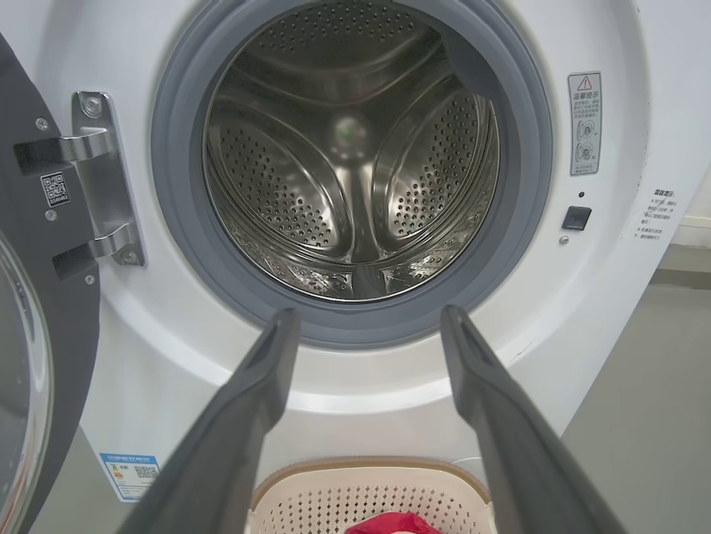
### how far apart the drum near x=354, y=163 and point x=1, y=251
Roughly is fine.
Close to 22 in.

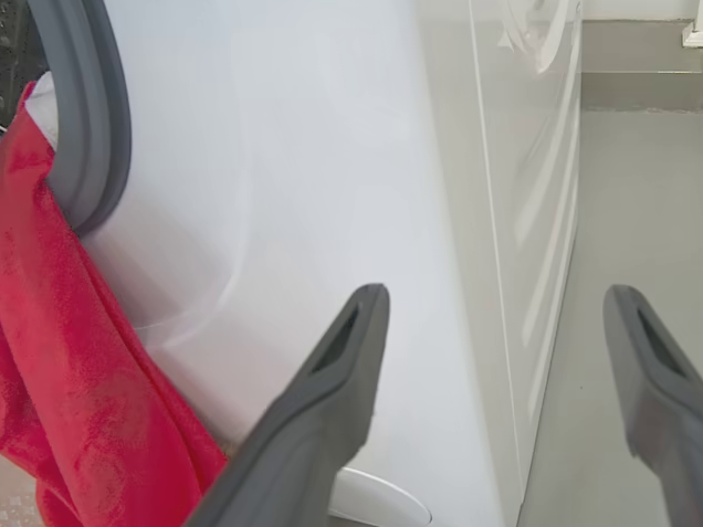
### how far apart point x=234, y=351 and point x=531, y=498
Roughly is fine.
Close to 12 in.

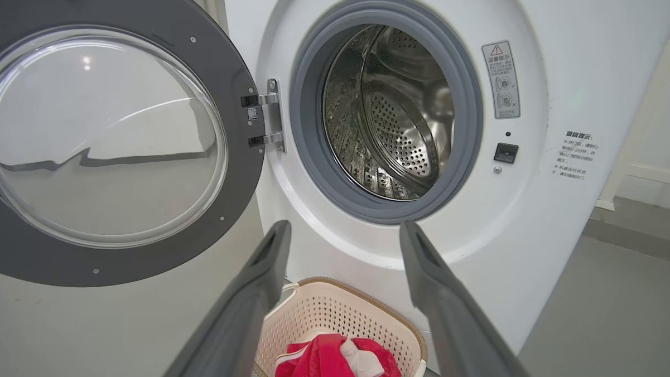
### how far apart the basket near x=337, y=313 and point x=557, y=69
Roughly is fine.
Close to 22 in.

